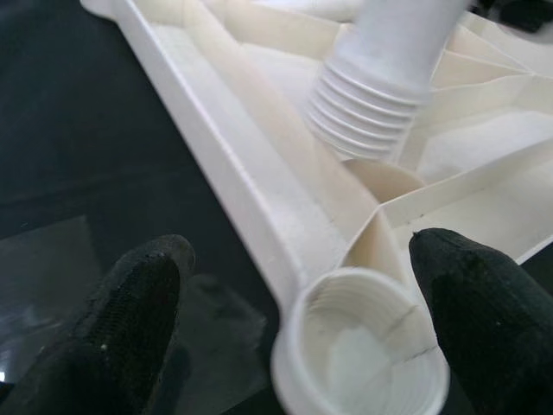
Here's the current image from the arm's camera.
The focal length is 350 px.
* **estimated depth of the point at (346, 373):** 14.0 centimetres
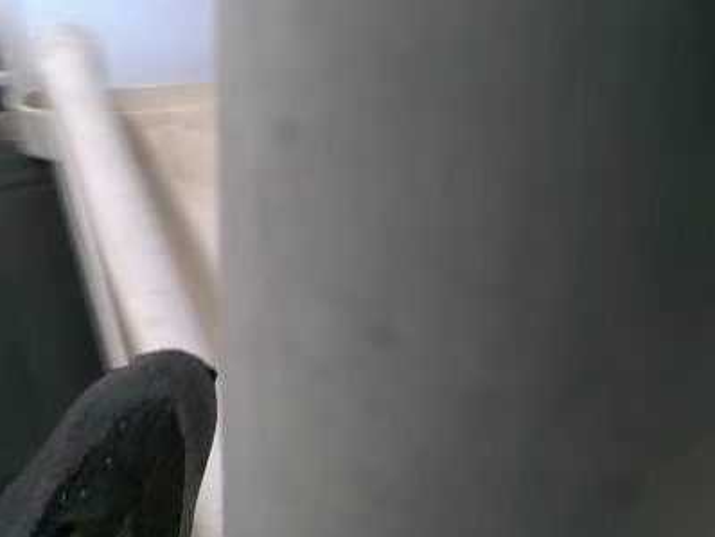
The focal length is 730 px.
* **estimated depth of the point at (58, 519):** 6.1 centimetres
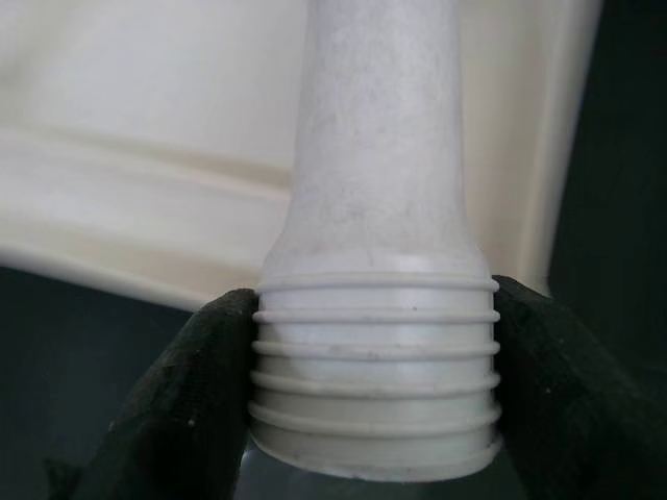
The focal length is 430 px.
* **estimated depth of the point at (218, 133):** 18.3 centimetres
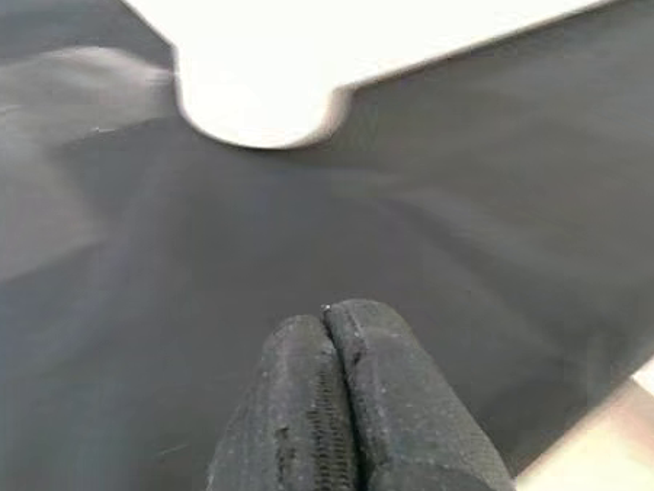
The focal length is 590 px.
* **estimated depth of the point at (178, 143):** 22.8 centimetres
